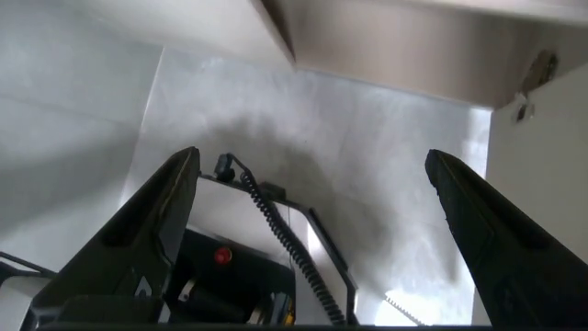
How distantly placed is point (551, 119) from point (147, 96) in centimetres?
83.2

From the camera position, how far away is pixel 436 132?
0.607 metres

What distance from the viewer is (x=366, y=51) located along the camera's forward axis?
0.532 m

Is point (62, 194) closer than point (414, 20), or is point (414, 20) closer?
point (414, 20)

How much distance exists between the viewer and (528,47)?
0.439m

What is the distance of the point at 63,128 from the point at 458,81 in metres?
0.783

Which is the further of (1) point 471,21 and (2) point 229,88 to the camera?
(2) point 229,88

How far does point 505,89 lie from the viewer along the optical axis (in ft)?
1.530

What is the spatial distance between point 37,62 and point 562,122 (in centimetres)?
80.7

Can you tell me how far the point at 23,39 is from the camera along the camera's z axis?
1.746 feet

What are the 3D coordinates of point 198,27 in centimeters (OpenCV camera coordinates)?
(-15.2, -22.0, 48.9)

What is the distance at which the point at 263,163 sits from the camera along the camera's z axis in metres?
0.705

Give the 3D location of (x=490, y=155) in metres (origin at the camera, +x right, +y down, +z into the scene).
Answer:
(0.310, -0.011, 0.473)

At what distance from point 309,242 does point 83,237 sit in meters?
0.661

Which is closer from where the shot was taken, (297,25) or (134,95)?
(297,25)

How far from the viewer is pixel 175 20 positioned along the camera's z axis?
49.1cm

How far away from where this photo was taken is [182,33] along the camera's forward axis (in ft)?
1.802

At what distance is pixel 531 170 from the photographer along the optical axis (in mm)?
355

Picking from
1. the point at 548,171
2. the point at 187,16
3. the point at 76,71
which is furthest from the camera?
the point at 76,71

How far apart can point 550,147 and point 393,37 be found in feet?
0.979

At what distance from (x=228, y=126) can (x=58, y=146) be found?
1.195ft

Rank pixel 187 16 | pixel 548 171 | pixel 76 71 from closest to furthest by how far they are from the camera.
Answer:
1. pixel 548 171
2. pixel 187 16
3. pixel 76 71

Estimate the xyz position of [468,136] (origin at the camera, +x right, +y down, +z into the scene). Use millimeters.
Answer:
(344, -52, 592)
